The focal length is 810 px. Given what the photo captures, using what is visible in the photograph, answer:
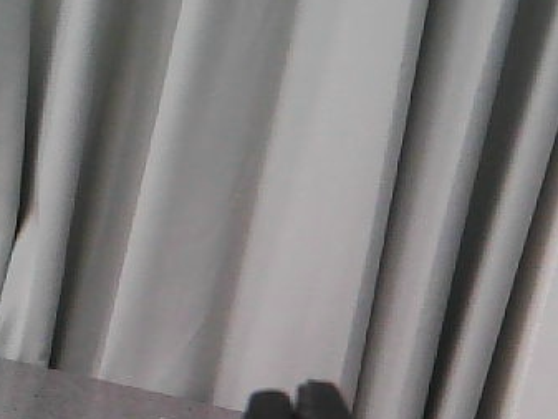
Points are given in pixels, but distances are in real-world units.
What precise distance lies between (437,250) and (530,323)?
11.4 cm

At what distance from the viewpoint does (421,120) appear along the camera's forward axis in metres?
0.76

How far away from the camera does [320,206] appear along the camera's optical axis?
0.77 meters

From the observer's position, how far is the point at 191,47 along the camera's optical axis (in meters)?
0.74

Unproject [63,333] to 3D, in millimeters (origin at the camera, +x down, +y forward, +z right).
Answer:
(121, 792, -209)

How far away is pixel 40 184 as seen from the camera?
2.507 ft

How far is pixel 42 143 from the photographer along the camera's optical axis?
30.32 inches

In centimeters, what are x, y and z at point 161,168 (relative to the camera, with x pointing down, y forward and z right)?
(-3.8, 75.0, -10.8)

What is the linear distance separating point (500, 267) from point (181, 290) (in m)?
0.30

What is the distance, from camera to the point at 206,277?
77.6 cm

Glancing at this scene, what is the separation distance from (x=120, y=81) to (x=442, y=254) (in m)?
0.35

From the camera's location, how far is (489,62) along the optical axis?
2.457ft

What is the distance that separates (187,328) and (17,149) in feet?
0.77

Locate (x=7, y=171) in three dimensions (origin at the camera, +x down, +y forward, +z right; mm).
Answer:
(-36, 774, -255)

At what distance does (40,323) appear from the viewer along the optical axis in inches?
30.44

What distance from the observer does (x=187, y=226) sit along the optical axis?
766 mm

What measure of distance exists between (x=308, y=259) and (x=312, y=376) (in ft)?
0.37

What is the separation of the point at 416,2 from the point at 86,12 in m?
0.30

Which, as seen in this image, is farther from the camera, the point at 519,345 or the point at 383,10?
the point at 519,345

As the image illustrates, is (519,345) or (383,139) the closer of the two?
(383,139)
